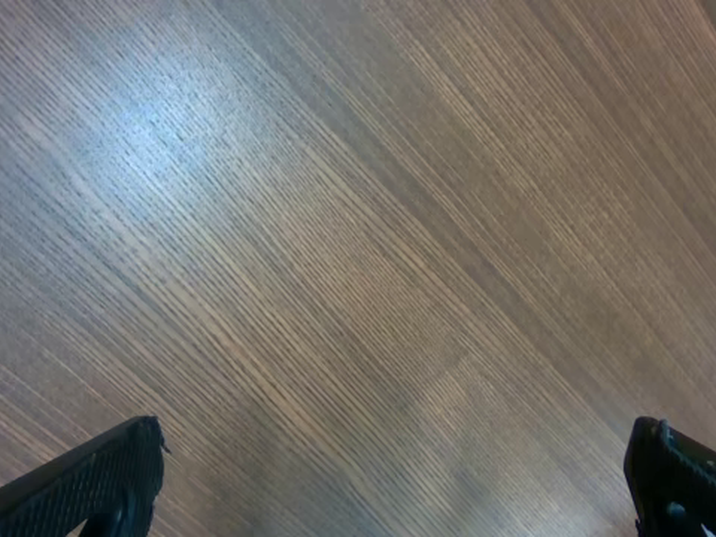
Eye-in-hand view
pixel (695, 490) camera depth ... 70 mm
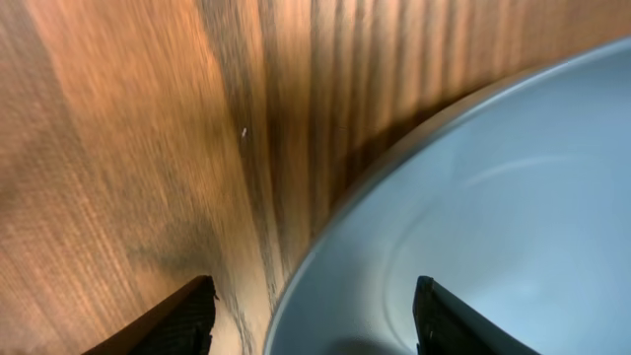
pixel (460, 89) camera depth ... 105 mm
